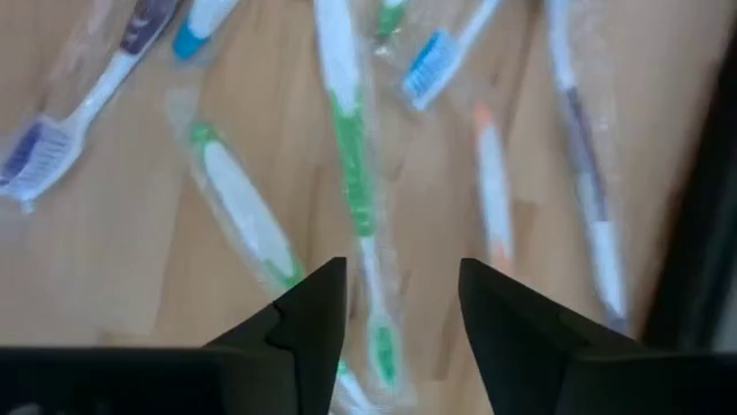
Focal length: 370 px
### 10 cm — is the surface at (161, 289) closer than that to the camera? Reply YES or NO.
NO

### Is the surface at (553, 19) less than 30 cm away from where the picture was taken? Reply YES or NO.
YES

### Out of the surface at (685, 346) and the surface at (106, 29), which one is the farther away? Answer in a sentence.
The surface at (685, 346) is deeper.

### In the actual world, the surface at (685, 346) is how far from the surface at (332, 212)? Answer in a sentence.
I get 17 cm.

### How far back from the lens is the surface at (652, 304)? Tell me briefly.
Roughly 18 cm.

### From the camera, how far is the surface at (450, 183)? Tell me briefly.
Roughly 16 cm.

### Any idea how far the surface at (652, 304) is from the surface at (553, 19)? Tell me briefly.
About 14 cm.

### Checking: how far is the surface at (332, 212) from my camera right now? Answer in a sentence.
I'd estimate 16 cm.

